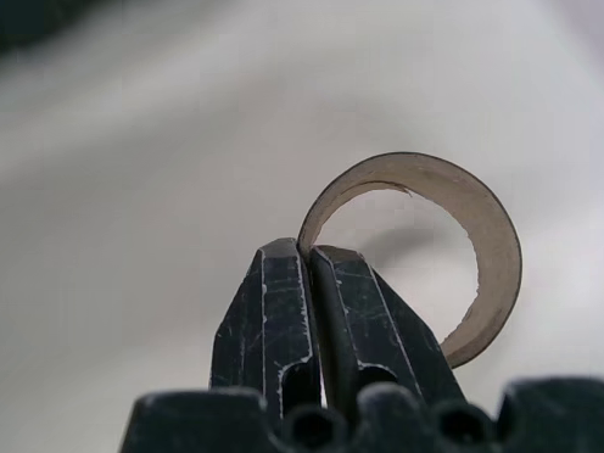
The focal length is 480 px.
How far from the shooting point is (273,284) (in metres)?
0.08

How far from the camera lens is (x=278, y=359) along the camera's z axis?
64mm

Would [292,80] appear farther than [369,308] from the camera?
Yes

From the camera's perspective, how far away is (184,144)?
0.16 m

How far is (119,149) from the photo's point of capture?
158mm

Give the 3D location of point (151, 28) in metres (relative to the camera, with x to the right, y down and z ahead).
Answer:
(-0.054, -0.071, 0.173)

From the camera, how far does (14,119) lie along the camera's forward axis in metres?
0.15

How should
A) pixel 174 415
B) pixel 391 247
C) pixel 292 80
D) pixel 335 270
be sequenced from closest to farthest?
1. pixel 174 415
2. pixel 335 270
3. pixel 391 247
4. pixel 292 80

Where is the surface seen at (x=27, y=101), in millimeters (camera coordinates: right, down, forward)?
(-91, -42, 156)

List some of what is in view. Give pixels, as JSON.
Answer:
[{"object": "tape roll", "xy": [491, 249]}]

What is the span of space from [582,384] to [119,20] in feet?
0.57

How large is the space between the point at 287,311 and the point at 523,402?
1.31 inches

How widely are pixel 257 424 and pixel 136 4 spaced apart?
0.16 m

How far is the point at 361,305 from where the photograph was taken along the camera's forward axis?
0.07 meters

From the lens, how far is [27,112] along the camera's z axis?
0.15 metres

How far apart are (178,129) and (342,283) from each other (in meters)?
0.11

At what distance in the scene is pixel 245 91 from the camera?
17.3cm

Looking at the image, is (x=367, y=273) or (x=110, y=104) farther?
(x=110, y=104)
